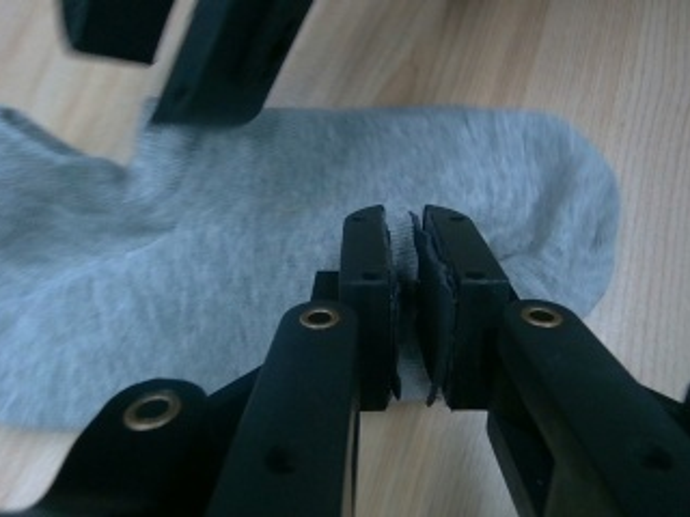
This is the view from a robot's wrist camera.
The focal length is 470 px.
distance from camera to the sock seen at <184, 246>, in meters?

It's 0.122 meters away.

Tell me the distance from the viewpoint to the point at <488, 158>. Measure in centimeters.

The point at <488, 158> sits about 12.4 centimeters away.

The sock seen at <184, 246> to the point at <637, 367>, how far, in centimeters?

That's roughly 11.8 centimeters.

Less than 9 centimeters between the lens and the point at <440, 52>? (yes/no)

No

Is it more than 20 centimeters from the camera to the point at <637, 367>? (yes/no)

No

